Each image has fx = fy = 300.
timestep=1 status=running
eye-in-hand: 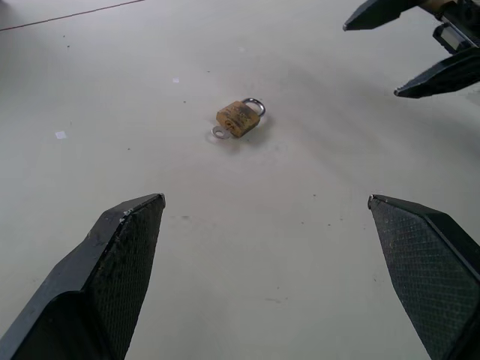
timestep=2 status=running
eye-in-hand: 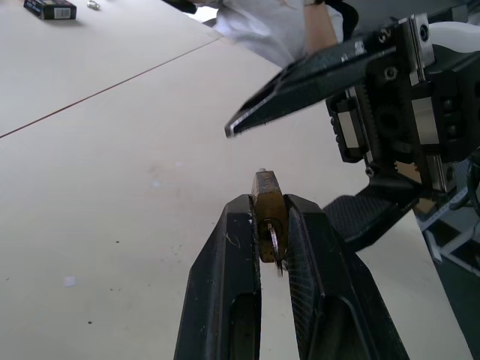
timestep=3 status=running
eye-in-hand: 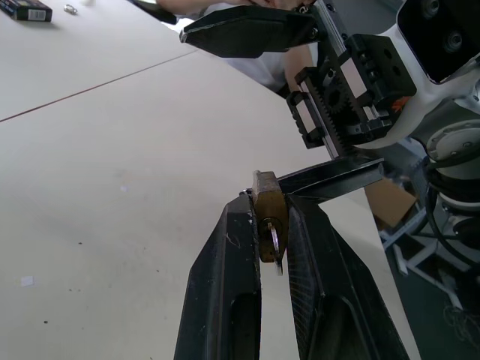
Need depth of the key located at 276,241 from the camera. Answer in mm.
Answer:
88
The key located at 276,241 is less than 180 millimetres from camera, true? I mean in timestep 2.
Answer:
yes
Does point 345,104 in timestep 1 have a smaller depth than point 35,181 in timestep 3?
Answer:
no
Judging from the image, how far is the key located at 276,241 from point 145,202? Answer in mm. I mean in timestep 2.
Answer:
143
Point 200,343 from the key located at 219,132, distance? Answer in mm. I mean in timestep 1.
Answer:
142
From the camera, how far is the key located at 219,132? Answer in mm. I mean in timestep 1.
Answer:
211
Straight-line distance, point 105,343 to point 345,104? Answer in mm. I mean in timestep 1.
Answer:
273
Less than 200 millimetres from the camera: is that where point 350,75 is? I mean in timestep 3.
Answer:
yes
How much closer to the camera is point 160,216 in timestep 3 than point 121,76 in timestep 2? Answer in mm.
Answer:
91
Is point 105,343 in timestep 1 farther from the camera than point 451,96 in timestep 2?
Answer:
no
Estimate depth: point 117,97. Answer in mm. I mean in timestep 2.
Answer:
286
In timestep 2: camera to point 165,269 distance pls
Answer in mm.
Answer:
178
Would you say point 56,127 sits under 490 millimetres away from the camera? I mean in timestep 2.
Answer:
yes
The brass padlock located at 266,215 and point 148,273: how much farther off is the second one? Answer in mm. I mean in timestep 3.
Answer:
94
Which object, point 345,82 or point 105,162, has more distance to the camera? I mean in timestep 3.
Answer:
point 105,162
